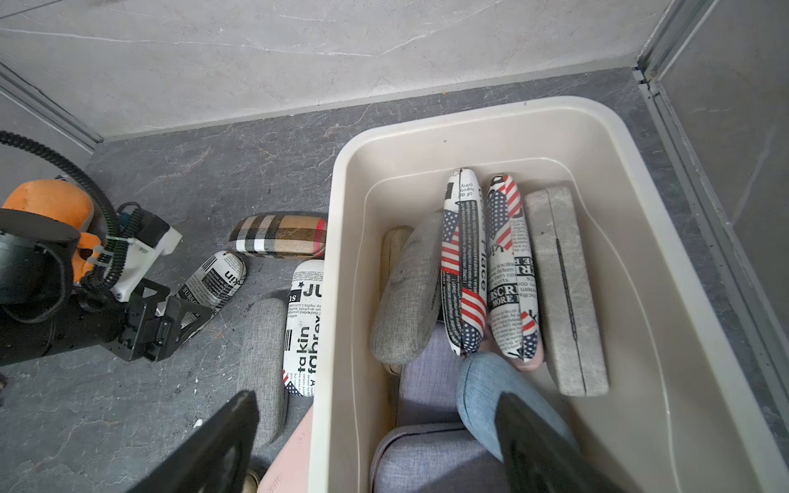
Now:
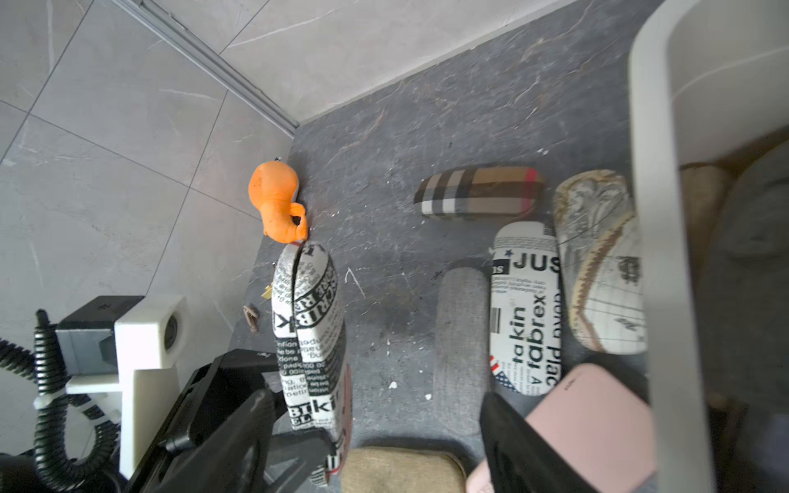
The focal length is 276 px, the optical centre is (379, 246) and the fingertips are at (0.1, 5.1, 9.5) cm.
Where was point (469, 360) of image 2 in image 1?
[265, 378]
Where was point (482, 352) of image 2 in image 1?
[277, 368]
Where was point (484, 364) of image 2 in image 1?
[277, 379]
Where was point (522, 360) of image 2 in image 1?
[304, 369]
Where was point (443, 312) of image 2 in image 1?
[248, 339]
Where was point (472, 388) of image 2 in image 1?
[266, 402]
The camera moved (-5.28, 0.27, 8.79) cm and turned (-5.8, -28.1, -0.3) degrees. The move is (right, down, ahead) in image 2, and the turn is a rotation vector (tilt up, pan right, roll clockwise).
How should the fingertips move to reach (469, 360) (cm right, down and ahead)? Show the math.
Same point in image 1: (265, 378)
Lens distortion: small
Without the rotation = (265, 378) rotated by (5.8, 28.1, 0.3) degrees = (407, 337)
Disparity in x = 407 − 469 = -62 px
Pixels from centre = 407 − 379 = 28 px
Depth = (focal length × move right − pixels from centre × move ahead) ÷ disparity = (276 × (-5.28) − 28 × 8.79) ÷ (-62) = (-1457.28 − 246.12) ÷ (-62) = -1703.4 ÷ (-62) = 27.5 cm
Right of the camera ≈ 9.0 cm
Down from the camera ≈ 10.6 cm
From the fingertips = (right, down, depth) − fingertips = (9.0, 10.6, 27.5) − (0.1, 5.1, 9.5) = (8.9, 5.5, 18.0) cm
Between the fingers? no
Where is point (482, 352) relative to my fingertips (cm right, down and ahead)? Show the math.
Same point in image 1: (277, 368)
Lens distortion: small
Without the rotation = (277, 368) rotated by (5.8, 28.1, 0.3) degrees = (418, 330)
Disparity in x = 418 − 482 = -64 px
Pixels from centre = 418 − 379 = 39 px
Depth = (focal length × move right − pixels from centre × move ahead) ÷ disparity = (276 × (-5.28) − 39 × 8.79) ÷ (-64) = (-1457.28 − 342.81) ÷ (-64) = -1800.09 ÷ (-64) = 28.1 cm
Right of the camera ≈ 10.4 cm
Down from the camera ≈ 10.0 cm
From the fingertips = (right, down, depth) − fingertips = (10.4, 10.0, 28.1) − (0.1, 5.1, 9.5) = (10.3, 4.9, 18.6) cm
Between the fingers? no
